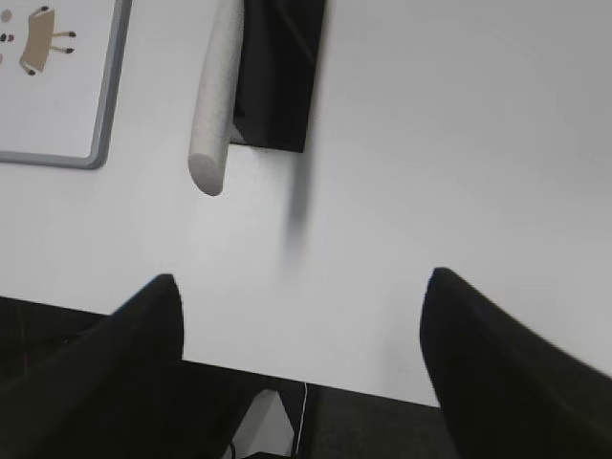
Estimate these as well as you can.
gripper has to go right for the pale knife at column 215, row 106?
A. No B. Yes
A
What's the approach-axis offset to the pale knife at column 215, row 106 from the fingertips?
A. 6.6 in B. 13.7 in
A
